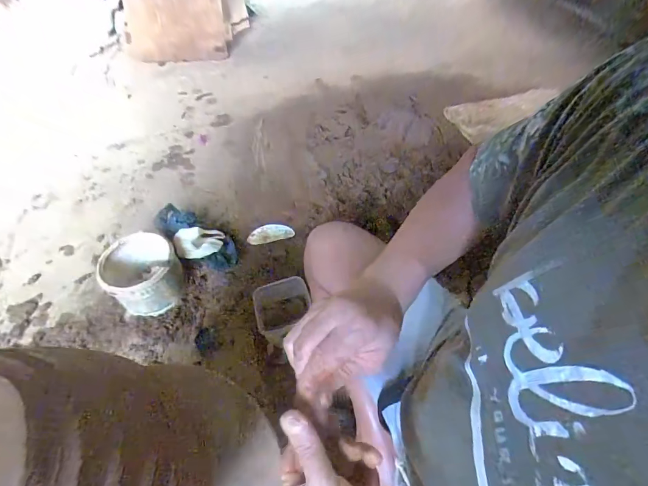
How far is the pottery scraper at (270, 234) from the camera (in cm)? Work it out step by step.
Opposite edges: (246, 240), (293, 229)
True size ~ 14.6 cm
Size in the image = sqrt((293 - 246)**2 + (240 - 229)**2) = 48 px
Focal length ~ 350 px
Distance from the camera = focal length * true size / size in the image = 350 * 14.6 / 48 = 106.5 cm
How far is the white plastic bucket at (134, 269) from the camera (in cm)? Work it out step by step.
Opposite edges: (95, 273), (183, 273)
True size ~ 23.0 cm
Size in the image = 183 - 95 = 88 px
Distance from the camera = focal length * true size / size in the image = 350 * 23.0 / 88 = 91.5 cm
